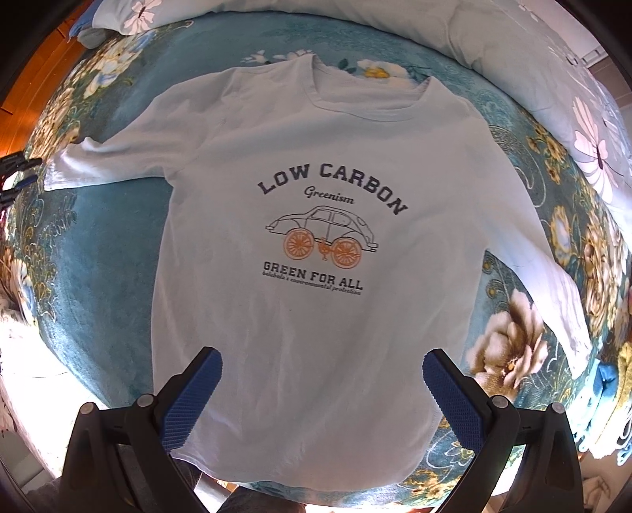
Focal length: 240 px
Operator: Along the viewing direction, how far away is pixel 139,271? No need to be exact.
Robot: 20cm
Operator: Does the photo show a pale blue shirt? Return a boolean.
Robot: True
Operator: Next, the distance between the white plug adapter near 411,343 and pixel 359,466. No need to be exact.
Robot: Not in the image
Operator: distance from camera to pixel 120,246? No need to be exact.
Robot: 20cm
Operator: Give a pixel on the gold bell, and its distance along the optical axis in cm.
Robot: Not visible
